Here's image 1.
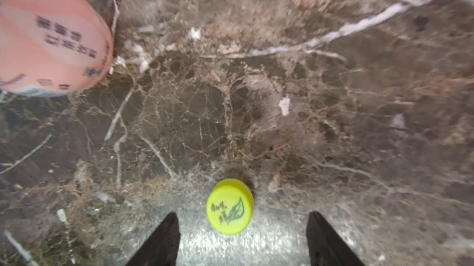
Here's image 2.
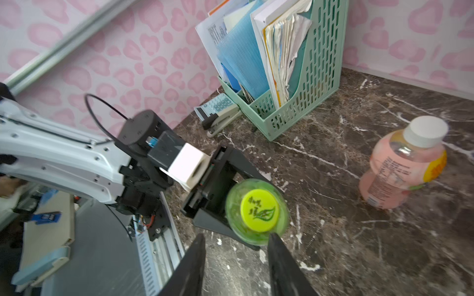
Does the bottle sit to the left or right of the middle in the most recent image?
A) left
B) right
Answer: B) right
